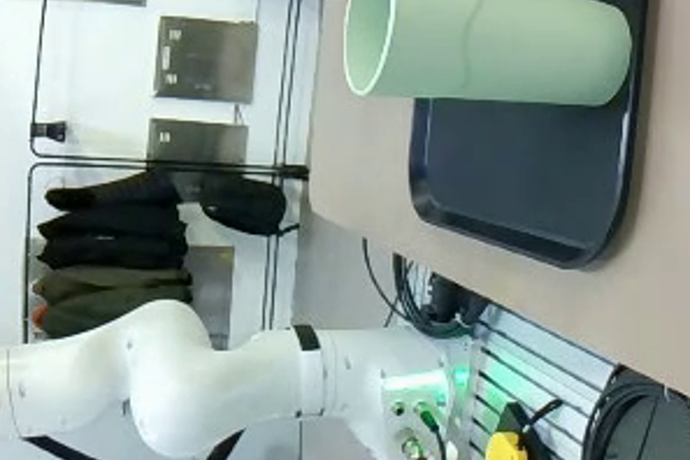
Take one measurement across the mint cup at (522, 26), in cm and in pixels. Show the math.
Real span: about 17.1 cm
Opposite edges: (347, 18), (628, 32)
Span in the image = sqrt((628 - 347)^2 + (32 - 18)^2) = 281 px
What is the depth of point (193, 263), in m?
4.375
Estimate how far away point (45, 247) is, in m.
3.821
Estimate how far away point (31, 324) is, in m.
4.079
